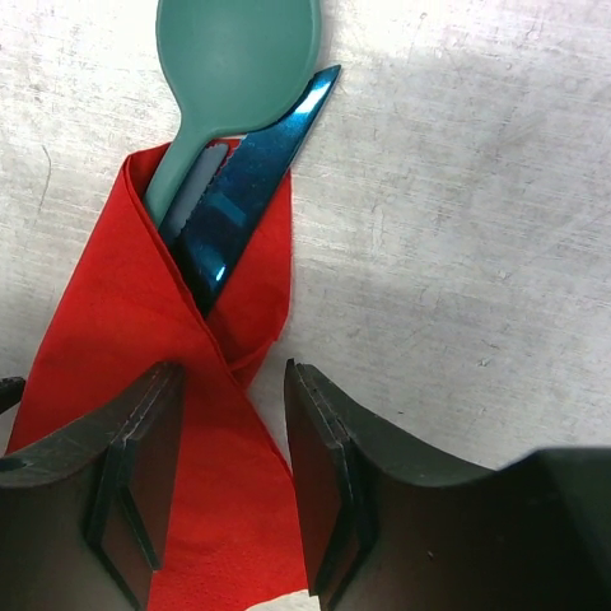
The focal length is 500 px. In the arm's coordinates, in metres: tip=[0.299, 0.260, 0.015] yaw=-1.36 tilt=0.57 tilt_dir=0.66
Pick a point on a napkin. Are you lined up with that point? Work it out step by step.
Napkin: pixel (127, 317)
Spot straight below the gripper: (224, 366)
Error right in the image ≈ -0.029 m
Error up in the image ≈ 0.013 m
Image right, in the arm's axes = (cos(yaw), sin(yaw)) = (cos(-1.36), sin(-1.36)) = (0.209, -0.978)
Image up, in the arm's axes = (-sin(yaw), cos(yaw)) = (0.978, 0.209)
Move = error right * image right + error up * image up = -0.029 * (0.209, -0.978) + 0.013 * (0.978, 0.209) = (0.007, 0.031) m
Target = tip + move = (0.299, 0.260) + (0.007, 0.031) = (0.306, 0.291) m
Length of the move = sqrt(0.007^2 + 0.031^2) = 0.032 m
Lined up (within 0.02 m)? 0.032 >= 0.02, so no
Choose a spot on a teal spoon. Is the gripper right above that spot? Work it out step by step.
Teal spoon: pixel (238, 57)
Spot straight below the gripper: (224, 366)
Error right in the image ≈ 0.003 m
Error up in the image ≈ 0.083 m
Image right, in the arm's axes = (cos(yaw), sin(yaw)) = (cos(-1.36), sin(-1.36)) = (0.209, -0.978)
Image up, in the arm's axes = (-sin(yaw), cos(yaw)) = (0.978, 0.209)
Move = error right * image right + error up * image up = 0.003 * (0.209, -0.978) + 0.083 * (0.978, 0.209) = (0.082, 0.014) m
Target = tip + move = (0.299, 0.260) + (0.082, 0.014) = (0.381, 0.274) m
Length of the move = sqrt(0.082^2 + 0.014^2) = 0.083 m
Lined up (within 0.02 m)? 0.083 >= 0.02, so no
